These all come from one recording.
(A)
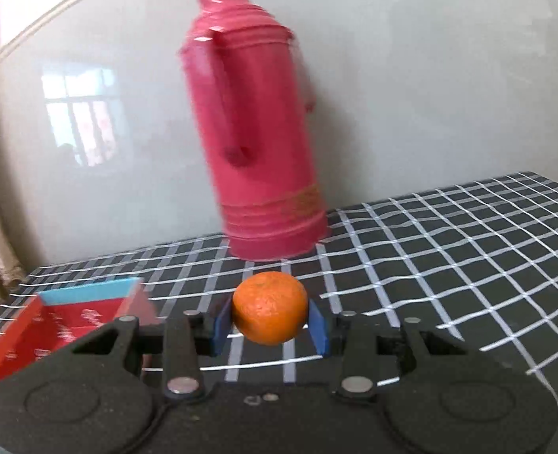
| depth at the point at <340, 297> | 0.283 meters |
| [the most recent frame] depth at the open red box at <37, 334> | 0.252 meters |
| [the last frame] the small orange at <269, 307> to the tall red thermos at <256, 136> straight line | 0.237 meters |
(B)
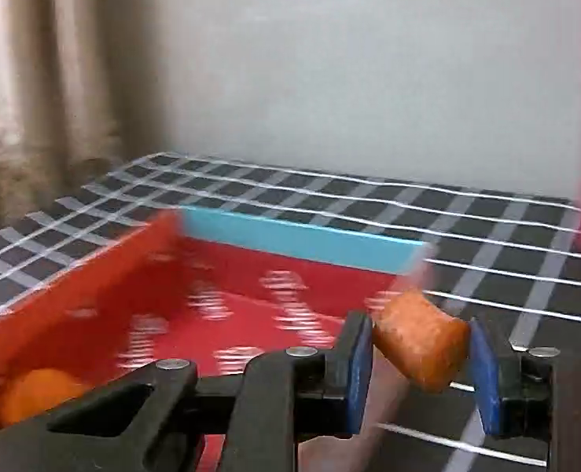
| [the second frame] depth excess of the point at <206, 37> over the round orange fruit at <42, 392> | 0.402 meters |
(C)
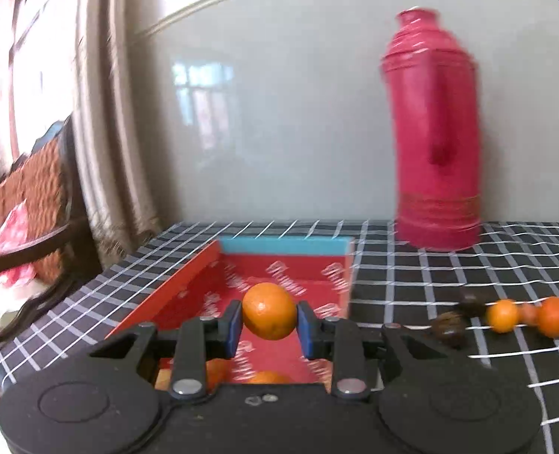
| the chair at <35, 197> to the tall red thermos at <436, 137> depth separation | 0.433 meters |
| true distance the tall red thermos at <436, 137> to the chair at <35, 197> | 1.171 meters |
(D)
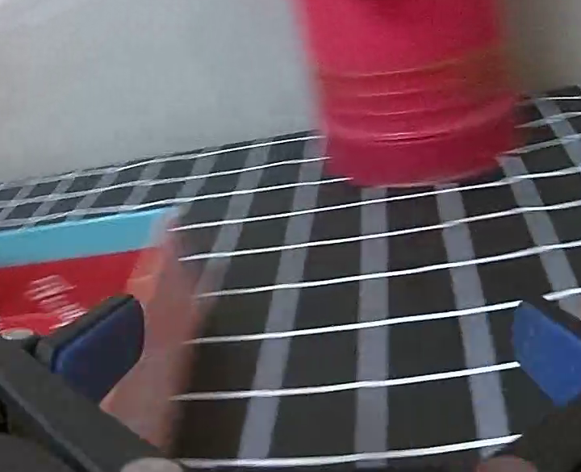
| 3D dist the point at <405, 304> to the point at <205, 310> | 0.109 meters |
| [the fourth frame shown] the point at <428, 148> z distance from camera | 0.377 meters |
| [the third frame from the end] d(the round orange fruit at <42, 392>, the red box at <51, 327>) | 0.054 meters |
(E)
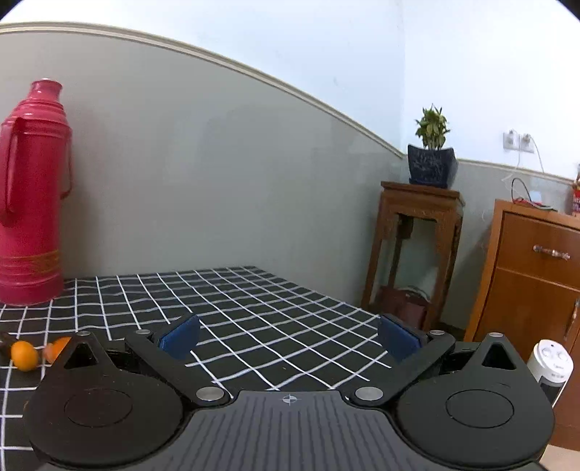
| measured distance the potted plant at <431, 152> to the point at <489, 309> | 0.622 meters |
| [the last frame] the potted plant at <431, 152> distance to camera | 0.910 meters |
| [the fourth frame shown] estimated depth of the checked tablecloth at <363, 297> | 0.306 meters |
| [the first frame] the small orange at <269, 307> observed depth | 0.133 meters |
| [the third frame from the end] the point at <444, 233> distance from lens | 0.355 meters |
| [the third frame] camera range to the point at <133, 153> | 0.607 meters |
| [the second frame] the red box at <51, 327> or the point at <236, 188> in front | The red box at <51, 327> |
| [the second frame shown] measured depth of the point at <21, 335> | 0.283 meters |
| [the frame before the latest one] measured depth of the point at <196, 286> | 0.352 meters |
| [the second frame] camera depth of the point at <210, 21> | 0.645 meters |
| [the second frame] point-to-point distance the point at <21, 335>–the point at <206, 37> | 0.467 meters |
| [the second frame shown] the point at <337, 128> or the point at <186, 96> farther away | The point at <186, 96> |
